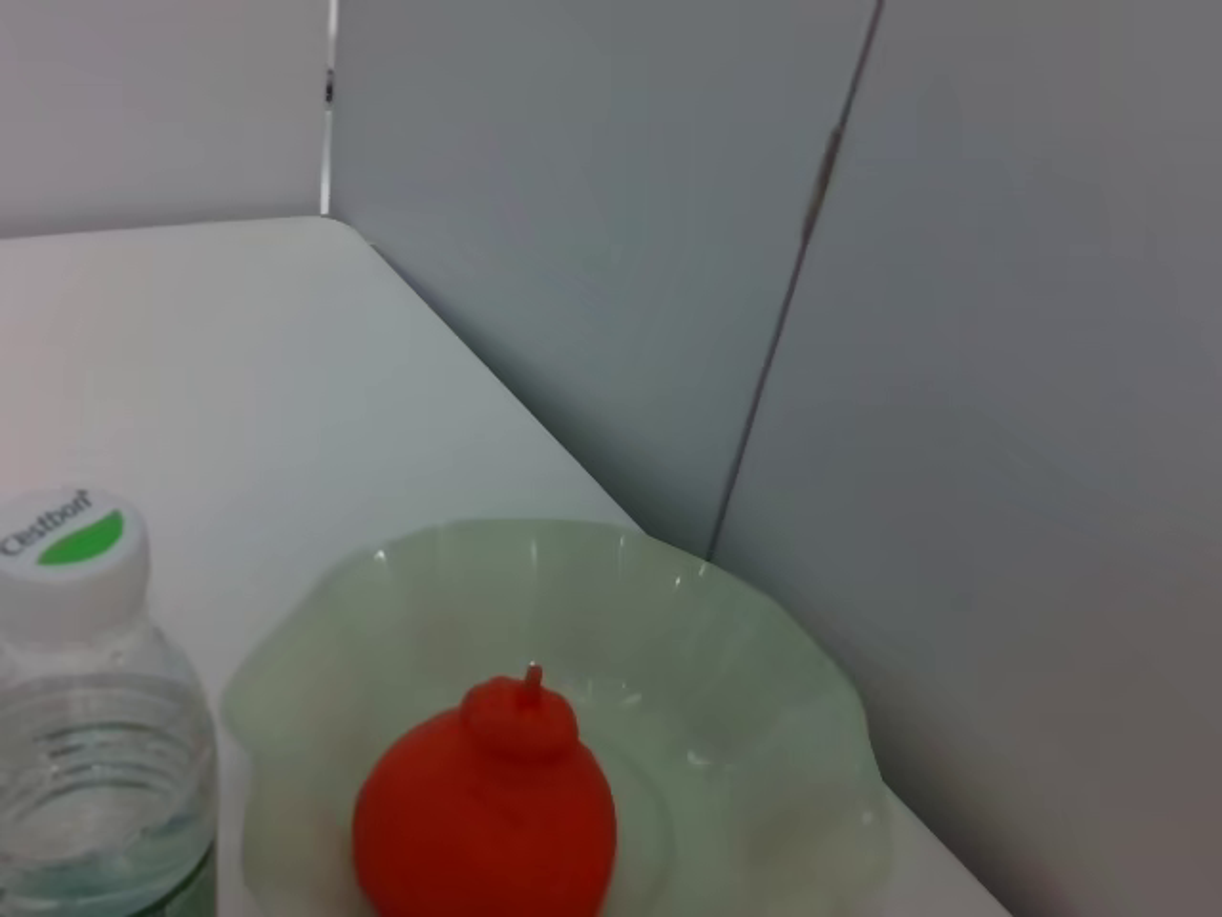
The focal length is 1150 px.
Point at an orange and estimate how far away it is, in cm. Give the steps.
Position in the image: (489, 812)
Opposite edges: (359, 790), (610, 790)
Apparent size = 610 − 359 = 251 px
Real size ≈ 8.0 cm
Depth = focal length × real size / apparent size = 1150 × 8.0 / 251 = 36.7 cm
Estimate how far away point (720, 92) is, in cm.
49.7
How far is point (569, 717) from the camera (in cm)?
36.5
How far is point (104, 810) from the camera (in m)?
0.272
